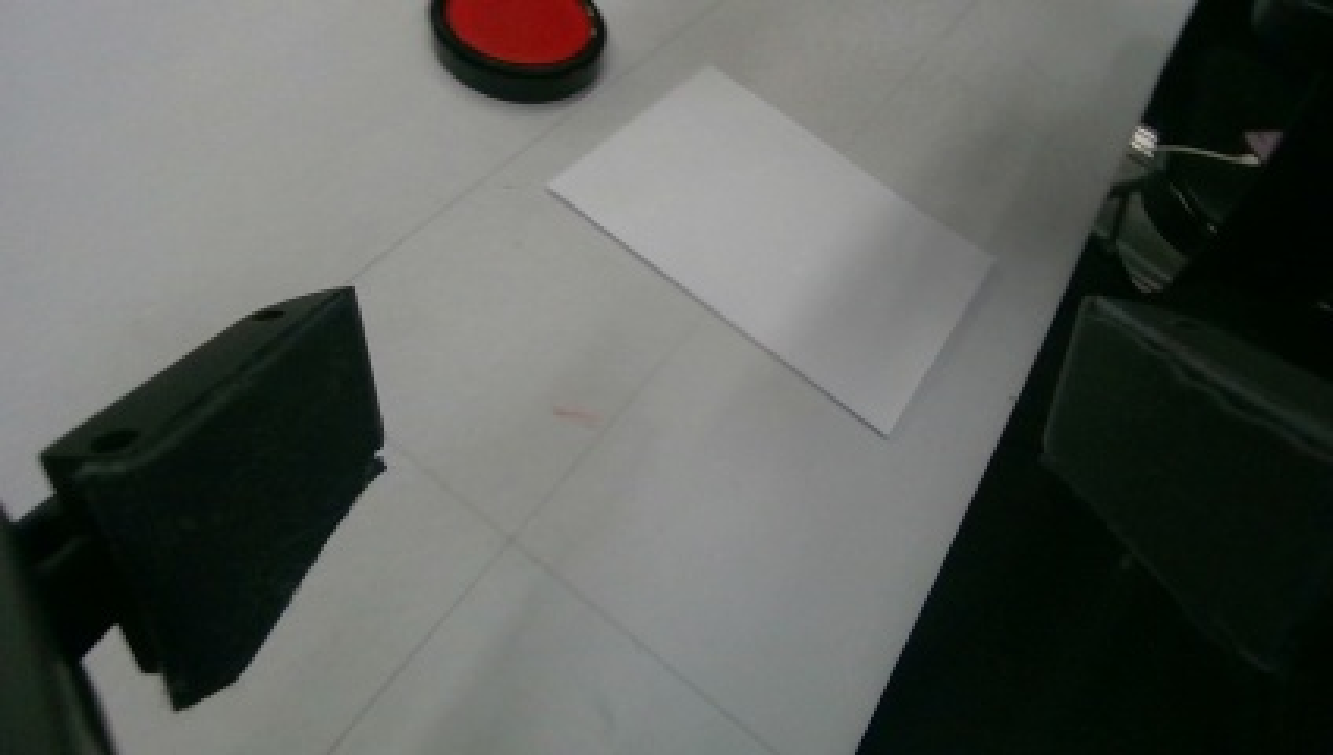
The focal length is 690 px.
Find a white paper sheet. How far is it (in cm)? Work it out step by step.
Position in the image: (746, 212)
Endpoints: (630, 123), (941, 348)
Span in pixels = sqrt((941 - 630)^2 + (348 - 123)^2) = 384 px
Real span: about 14.8 cm
Distance = focal length * real span / span in pixels = 690 * 14.8 / 384 = 26.6 cm
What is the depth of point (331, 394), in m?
0.077
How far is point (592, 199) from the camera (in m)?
0.248
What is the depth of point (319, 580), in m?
0.172
